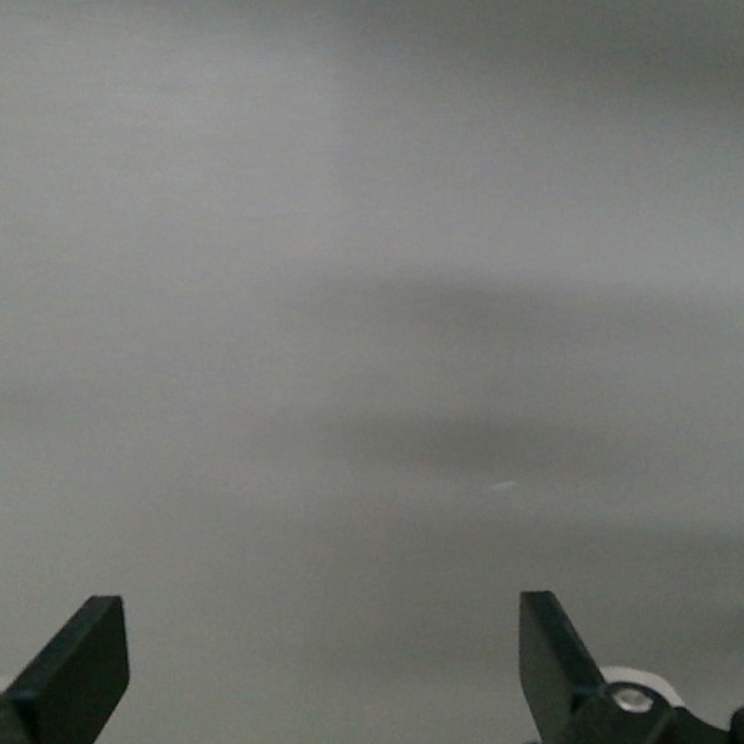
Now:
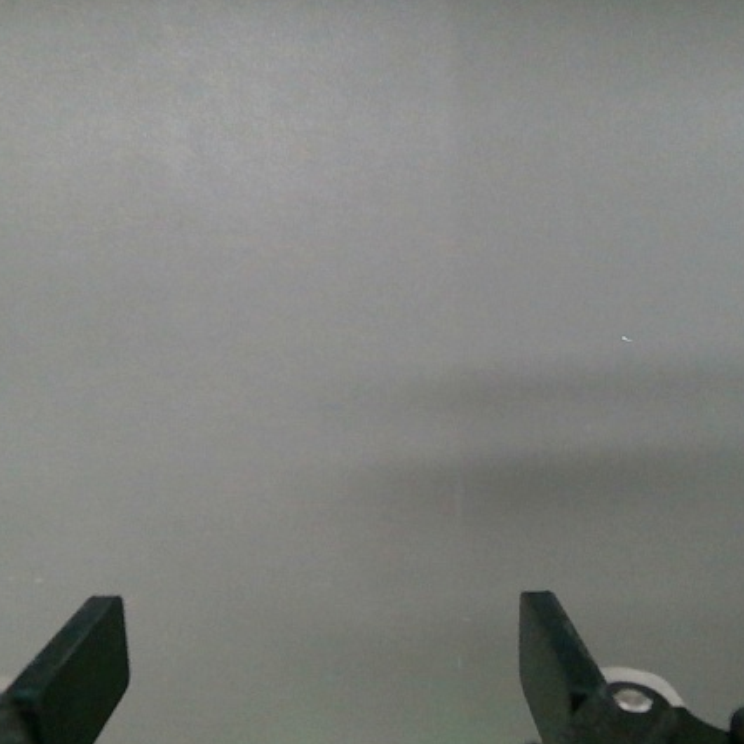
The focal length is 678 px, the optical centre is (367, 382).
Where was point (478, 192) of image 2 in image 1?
[350, 304]
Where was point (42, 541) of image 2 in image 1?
out of view
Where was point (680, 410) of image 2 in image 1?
[551, 566]
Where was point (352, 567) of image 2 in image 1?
[168, 688]
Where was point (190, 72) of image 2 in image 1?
[2, 108]
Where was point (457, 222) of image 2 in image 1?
[321, 334]
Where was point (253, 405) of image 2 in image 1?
[62, 507]
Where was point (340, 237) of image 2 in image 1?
[179, 334]
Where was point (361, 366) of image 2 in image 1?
[193, 480]
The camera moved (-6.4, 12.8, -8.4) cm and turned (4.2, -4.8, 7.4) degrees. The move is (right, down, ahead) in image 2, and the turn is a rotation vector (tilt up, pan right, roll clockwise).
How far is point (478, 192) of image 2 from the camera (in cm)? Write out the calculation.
Match in image 1: (350, 304)
Lens distortion: small
With the camera's turn undone = (350, 304) rotated by (-4.2, 4.8, -7.4) degrees = (400, 353)
Shift in y = 353 - 192 = 161 px
Pixels from centre = 353 - 382 = -29 px
Depth = (focal length * move down - pixels from centre * move ahead) / shift = (678 * 12.8 - (-29) * (-8.4)) / 161 = (8678.4 - 243.6) / 161 = 8434.8 / 161 = 52.4 cm
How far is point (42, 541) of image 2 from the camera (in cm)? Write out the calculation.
Match in image 1: out of view, so can't triangulate
Depth by eye: about 59.7 cm
